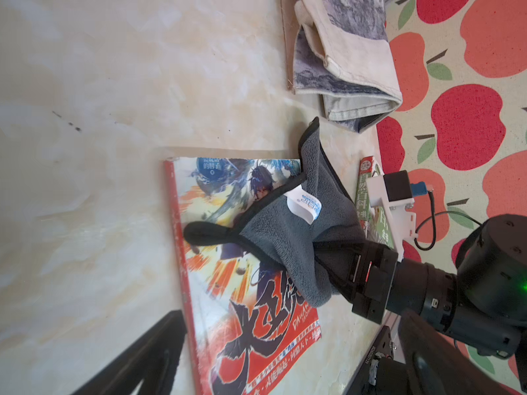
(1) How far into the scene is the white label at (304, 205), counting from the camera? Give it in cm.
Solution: ~24.3 centimetres
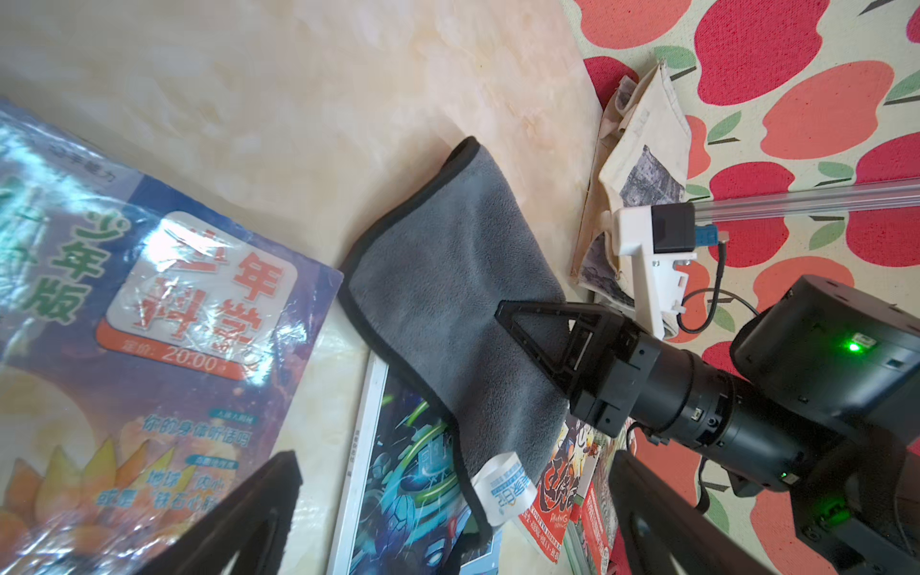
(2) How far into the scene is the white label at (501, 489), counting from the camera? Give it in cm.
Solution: ~23.1 centimetres
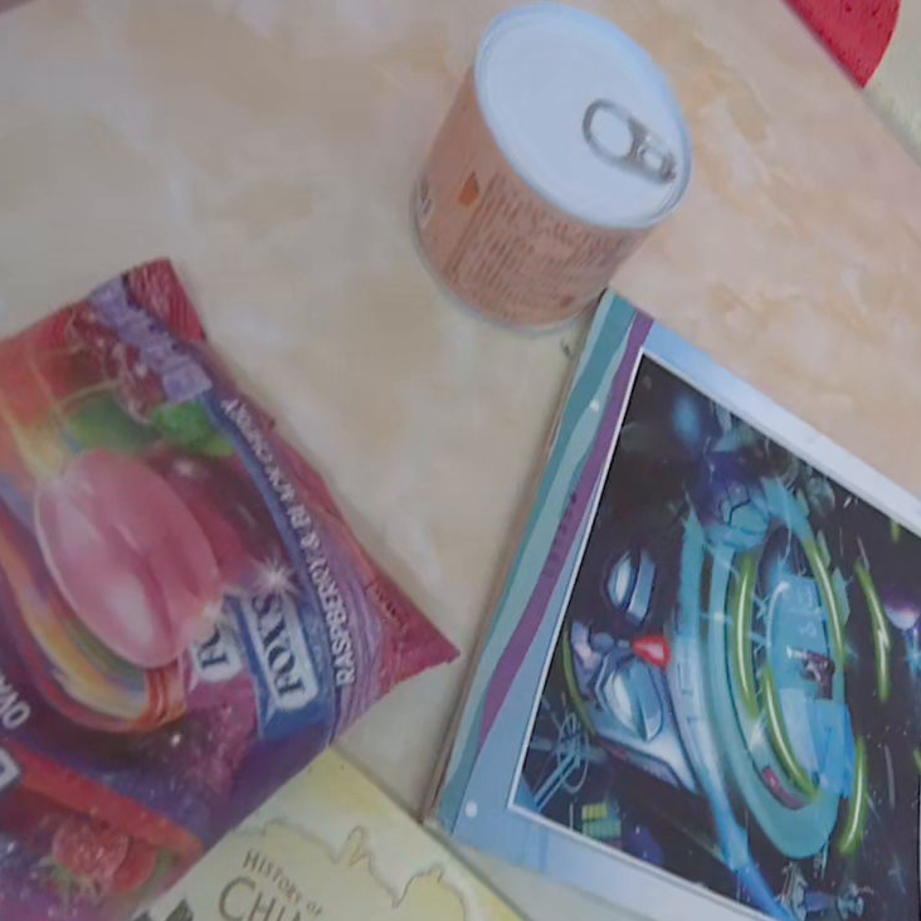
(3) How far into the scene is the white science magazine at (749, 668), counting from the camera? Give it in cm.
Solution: ~29.5 centimetres
